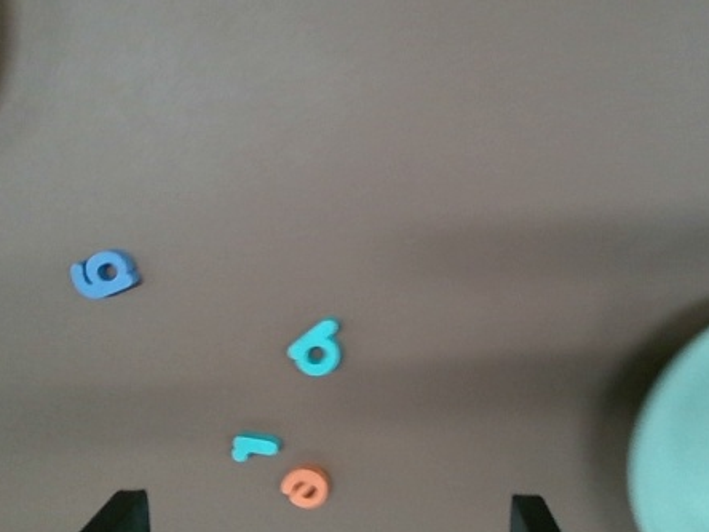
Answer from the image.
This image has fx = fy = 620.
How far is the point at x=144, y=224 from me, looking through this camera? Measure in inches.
Roughly 13.8 inches
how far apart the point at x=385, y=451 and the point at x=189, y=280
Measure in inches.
Roughly 6.0 inches
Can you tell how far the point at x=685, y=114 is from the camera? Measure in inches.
Roughly 12.3 inches
